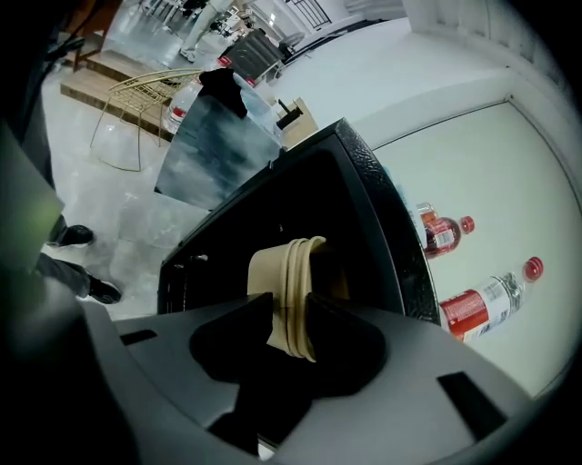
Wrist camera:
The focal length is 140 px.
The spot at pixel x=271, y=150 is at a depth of 655 mm.
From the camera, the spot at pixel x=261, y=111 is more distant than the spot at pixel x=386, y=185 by 647 mm.
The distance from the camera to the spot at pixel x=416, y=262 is 65 mm.
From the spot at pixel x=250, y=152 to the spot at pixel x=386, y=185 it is 726 mm.
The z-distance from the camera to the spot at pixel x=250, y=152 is 641 mm.
